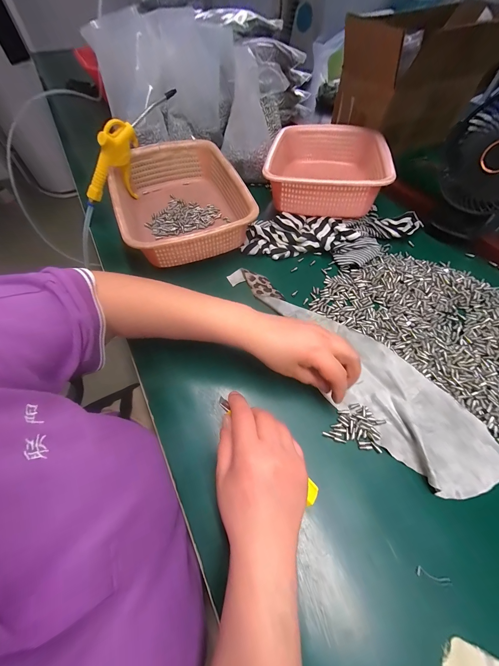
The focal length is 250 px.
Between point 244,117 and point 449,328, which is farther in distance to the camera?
point 244,117

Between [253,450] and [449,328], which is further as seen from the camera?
[449,328]

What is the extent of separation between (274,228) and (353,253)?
5.77 inches

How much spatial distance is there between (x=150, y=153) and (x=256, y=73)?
0.25 m

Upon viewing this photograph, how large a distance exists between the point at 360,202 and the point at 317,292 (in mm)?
174

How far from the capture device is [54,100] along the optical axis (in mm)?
988

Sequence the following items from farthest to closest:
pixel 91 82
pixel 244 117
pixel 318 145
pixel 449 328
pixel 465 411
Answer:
1. pixel 91 82
2. pixel 318 145
3. pixel 244 117
4. pixel 449 328
5. pixel 465 411

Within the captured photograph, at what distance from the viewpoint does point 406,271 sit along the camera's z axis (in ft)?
1.37

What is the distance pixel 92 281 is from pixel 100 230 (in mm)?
329

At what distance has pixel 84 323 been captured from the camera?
234 mm

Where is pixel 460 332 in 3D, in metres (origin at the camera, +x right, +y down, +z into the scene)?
(0.307, -0.001, 0.368)

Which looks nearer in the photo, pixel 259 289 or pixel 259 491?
pixel 259 491

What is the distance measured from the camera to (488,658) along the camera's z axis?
0.20 meters

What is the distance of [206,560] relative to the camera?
0.22 m

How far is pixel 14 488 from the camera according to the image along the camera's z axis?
165 millimetres

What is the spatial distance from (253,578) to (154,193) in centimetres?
64.4

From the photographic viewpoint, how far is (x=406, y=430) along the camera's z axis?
0.960 ft

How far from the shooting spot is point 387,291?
0.41m

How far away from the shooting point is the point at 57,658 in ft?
0.46

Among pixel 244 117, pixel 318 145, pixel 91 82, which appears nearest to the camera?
pixel 244 117

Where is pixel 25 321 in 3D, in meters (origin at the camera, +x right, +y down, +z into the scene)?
(-0.180, -0.010, 0.204)

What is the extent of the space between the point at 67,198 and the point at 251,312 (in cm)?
271.8

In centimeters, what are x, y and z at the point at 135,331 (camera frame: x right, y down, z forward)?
(-14.2, -0.2, 31.4)
